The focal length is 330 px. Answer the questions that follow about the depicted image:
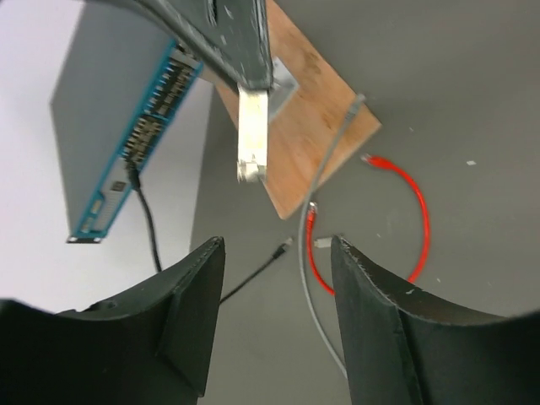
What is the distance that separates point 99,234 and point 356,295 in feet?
1.434

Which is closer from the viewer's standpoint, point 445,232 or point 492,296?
point 492,296

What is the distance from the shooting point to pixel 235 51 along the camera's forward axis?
147 millimetres

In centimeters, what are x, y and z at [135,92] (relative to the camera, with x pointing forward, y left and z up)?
(32.8, 13.9, 11.1)

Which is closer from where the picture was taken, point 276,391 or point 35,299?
point 276,391

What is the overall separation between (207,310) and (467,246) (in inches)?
13.88

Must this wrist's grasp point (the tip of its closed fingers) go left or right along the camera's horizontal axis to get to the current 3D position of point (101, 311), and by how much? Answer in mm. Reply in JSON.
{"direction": "left", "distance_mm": 37}

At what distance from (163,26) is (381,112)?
14.88 inches

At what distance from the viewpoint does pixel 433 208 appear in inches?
15.88

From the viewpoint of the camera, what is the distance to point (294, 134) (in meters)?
0.573

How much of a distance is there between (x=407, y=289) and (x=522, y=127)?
14.32 inches

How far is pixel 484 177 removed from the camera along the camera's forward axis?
1.210 feet

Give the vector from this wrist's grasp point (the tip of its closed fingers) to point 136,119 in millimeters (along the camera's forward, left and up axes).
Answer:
(184, 141, 104)

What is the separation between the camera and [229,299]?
2.134ft

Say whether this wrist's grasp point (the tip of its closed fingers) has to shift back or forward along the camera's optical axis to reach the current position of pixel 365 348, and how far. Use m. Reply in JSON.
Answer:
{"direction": "back", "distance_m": 0.061}

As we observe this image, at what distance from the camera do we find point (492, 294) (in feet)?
1.143

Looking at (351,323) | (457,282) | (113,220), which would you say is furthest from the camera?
(113,220)

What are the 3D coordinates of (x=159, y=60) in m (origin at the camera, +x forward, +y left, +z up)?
(0.299, 0.105, 0.130)

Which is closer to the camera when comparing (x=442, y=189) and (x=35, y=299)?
(x=442, y=189)

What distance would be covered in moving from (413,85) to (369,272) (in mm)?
416

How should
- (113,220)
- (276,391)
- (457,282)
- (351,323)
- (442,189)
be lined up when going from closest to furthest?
(351,323), (457,282), (442,189), (113,220), (276,391)

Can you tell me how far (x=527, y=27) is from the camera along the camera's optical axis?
36.0 cm

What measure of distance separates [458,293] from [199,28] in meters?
0.377

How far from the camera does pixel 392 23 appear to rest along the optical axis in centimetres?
47.9

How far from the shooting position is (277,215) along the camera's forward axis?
58.8 centimetres

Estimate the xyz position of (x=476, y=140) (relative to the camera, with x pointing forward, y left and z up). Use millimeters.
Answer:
(380, -235, 73)

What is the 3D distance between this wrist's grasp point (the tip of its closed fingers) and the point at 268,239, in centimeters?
44.8
